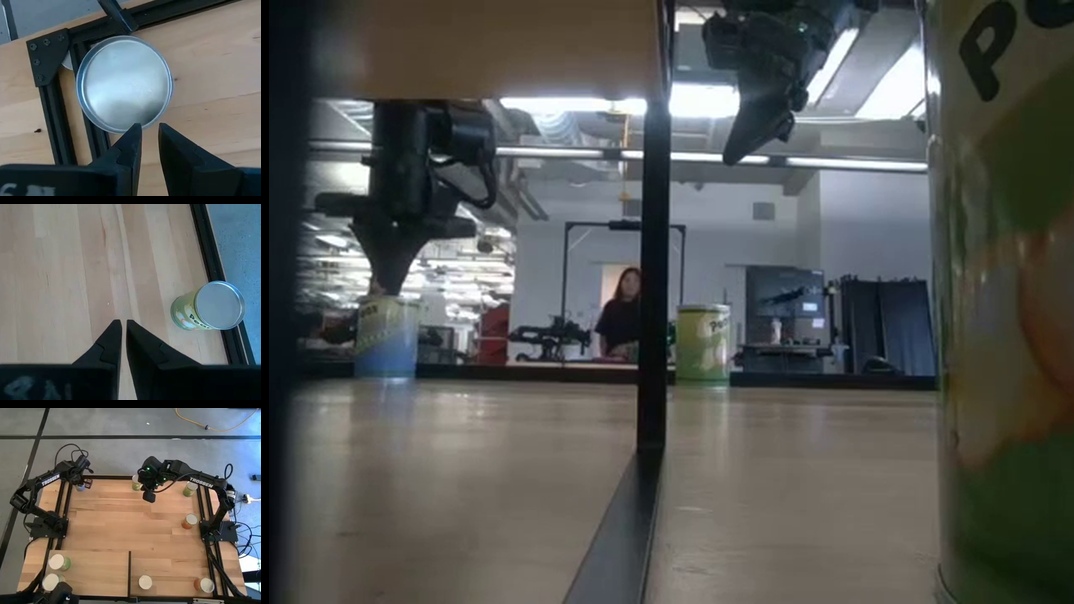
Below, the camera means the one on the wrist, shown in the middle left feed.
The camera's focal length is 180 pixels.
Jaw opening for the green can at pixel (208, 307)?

The green can at pixel (208, 307): about 0.065 meters.

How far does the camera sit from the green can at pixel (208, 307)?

The green can at pixel (208, 307) sits about 0.243 meters away.

